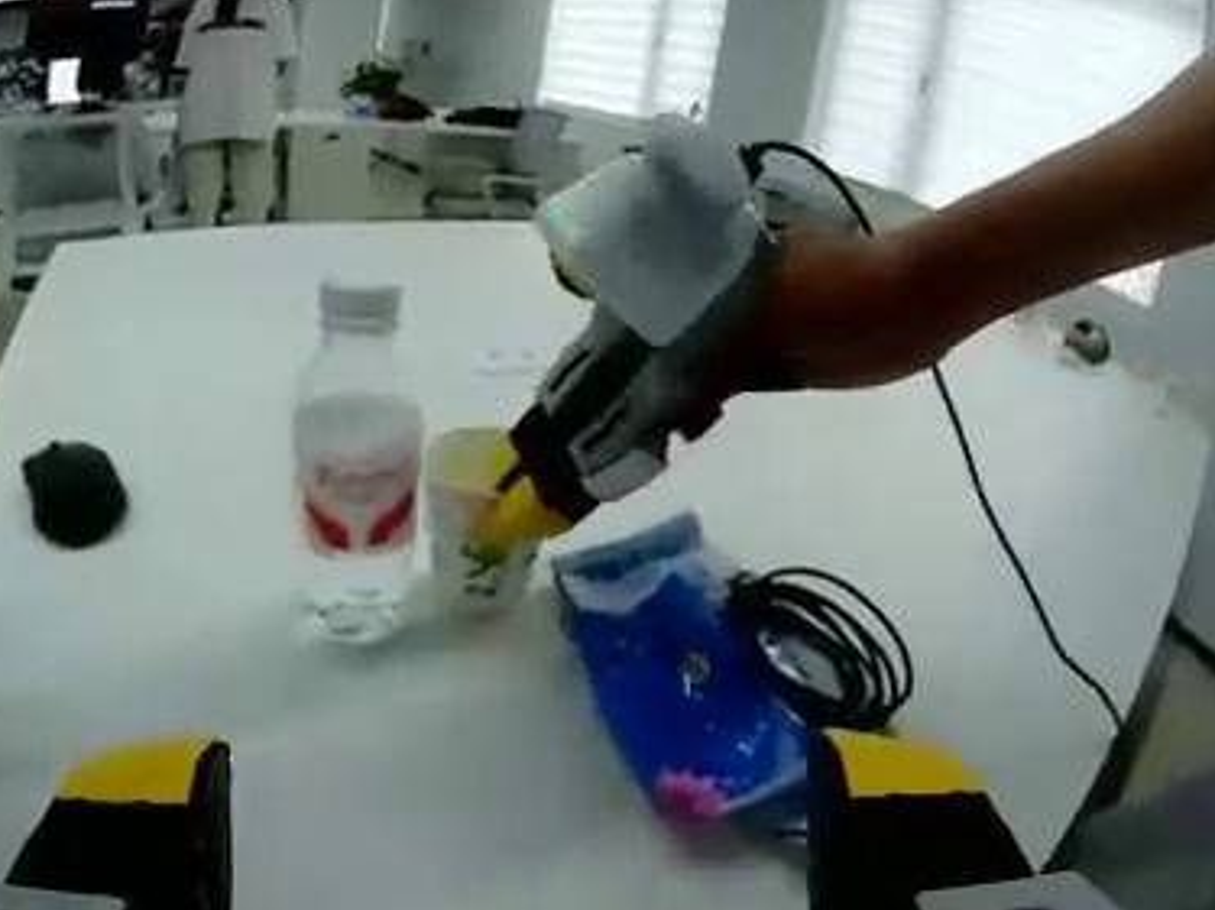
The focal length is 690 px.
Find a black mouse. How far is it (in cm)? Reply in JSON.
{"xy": [76, 484], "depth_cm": 34.5}
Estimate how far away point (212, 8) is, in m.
2.126
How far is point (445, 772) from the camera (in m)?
0.270
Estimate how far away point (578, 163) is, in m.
3.606
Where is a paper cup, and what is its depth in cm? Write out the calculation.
Pixel: (464, 464)
Edge pixels: (470, 428), (489, 611)
Size in pixels = √((489 − 470)² + (611 − 428)²) = 184 px
Actual size ≈ 9.6 cm
Distance from the camera = focal length × actual size ÷ size in pixels = 690 × 9.6 ÷ 184 = 36.0 cm
